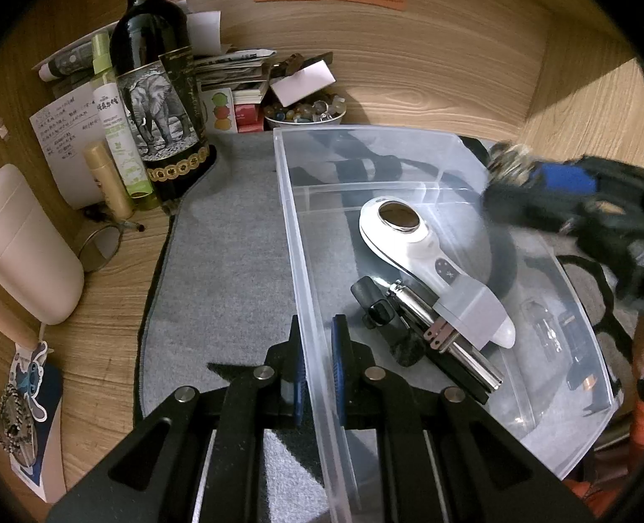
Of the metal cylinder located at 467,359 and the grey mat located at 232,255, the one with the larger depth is the grey mat.
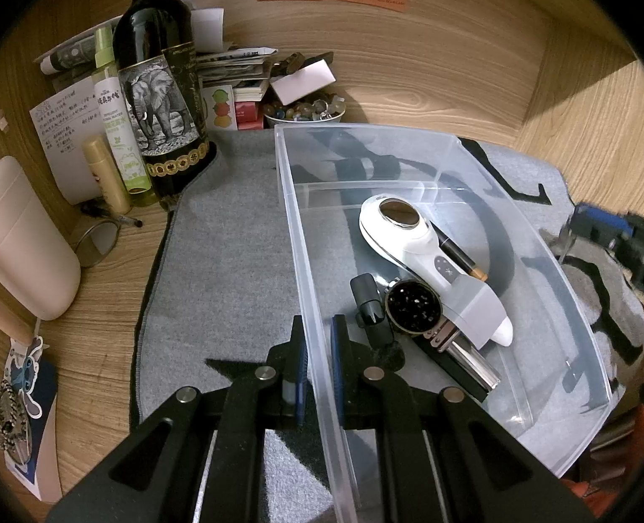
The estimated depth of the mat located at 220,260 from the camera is 19.1 centimetres.
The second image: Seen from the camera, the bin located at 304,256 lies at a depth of 10.5 centimetres.
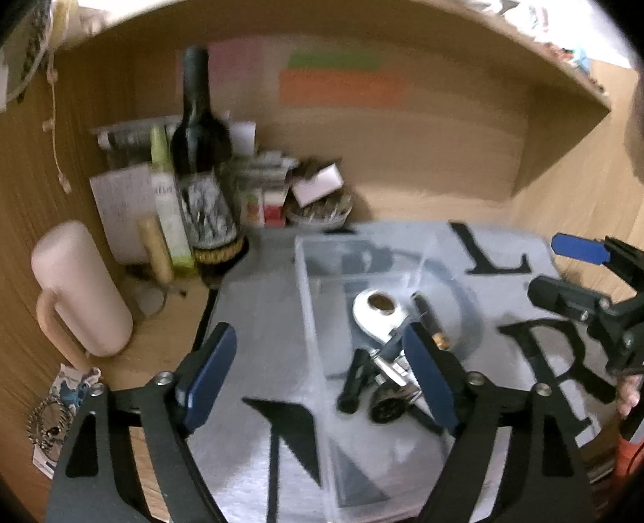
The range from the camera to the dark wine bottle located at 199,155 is 22.3 centimetres.
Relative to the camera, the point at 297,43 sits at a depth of 29.6 centimetres.
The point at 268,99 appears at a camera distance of 35.1 centimetres.
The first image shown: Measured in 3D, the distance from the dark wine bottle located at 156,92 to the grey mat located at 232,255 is 14.9 centimetres.
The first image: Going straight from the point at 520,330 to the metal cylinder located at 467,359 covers 7.7 centimetres.
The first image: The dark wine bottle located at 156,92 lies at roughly 13.4 centimetres from the camera.
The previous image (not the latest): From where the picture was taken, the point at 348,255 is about 19.9 centimetres away.
